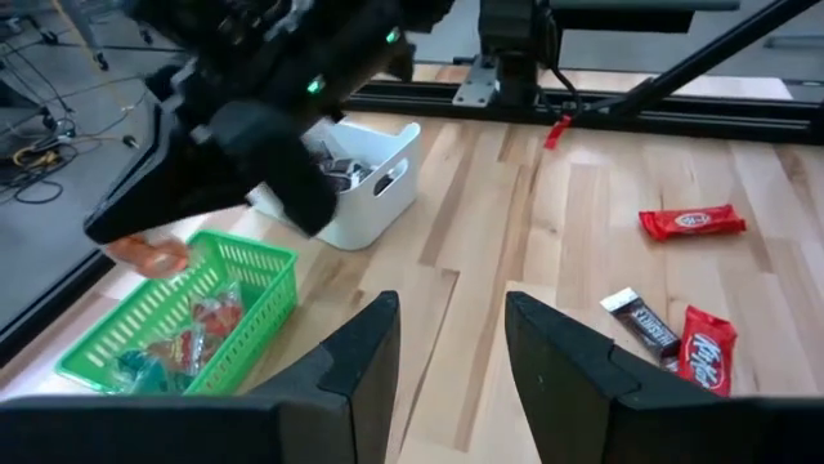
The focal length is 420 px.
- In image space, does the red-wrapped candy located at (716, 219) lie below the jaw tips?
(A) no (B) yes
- A
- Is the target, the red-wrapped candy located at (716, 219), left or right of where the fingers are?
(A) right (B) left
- A
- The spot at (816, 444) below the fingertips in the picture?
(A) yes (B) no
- A
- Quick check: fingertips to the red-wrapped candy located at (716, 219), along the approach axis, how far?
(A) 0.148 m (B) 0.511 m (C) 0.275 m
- C
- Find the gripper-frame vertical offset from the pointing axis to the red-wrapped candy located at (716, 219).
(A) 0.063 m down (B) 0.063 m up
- A
